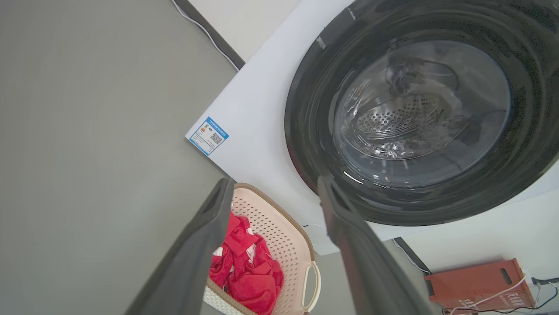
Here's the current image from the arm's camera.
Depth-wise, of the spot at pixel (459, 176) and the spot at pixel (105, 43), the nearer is the spot at pixel (459, 176).
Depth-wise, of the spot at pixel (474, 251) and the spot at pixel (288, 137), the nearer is the spot at pixel (288, 137).
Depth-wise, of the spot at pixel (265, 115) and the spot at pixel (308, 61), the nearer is the spot at pixel (308, 61).
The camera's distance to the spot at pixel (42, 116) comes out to 14.8 inches.
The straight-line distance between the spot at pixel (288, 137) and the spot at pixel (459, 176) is 14.6 inches.
